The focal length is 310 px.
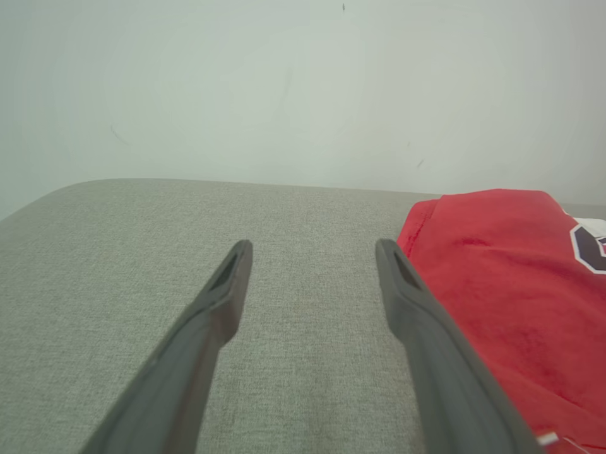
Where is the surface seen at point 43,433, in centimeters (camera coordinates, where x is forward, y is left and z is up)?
(15.7, 14.2, -11.3)

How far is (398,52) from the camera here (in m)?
0.528

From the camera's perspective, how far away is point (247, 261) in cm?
10.1

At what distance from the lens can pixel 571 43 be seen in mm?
520

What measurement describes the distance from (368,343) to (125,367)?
161 millimetres

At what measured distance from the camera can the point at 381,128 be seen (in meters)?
0.586

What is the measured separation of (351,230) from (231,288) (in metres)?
0.259

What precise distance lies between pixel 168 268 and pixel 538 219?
12.18 inches

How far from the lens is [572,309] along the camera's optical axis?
194mm

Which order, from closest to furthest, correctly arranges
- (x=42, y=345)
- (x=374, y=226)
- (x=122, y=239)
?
1. (x=42, y=345)
2. (x=122, y=239)
3. (x=374, y=226)

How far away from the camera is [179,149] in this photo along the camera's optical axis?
1.958 feet

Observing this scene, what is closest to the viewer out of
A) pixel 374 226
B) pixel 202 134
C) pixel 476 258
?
pixel 476 258

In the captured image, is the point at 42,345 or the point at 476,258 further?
the point at 476,258

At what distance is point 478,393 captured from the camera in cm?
5.8

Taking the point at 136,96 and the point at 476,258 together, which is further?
the point at 136,96

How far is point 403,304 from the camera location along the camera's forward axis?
0.085 m

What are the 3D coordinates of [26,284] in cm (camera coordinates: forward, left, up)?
(25.1, 23.1, -4.8)

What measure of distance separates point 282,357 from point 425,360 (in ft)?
0.484

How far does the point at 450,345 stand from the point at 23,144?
2.598 feet

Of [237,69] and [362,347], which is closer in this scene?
[362,347]

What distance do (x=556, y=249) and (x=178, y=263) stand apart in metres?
0.304

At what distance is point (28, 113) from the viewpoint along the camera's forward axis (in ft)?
1.841

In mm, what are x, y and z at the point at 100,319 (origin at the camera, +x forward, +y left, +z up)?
(221, 148, -68)
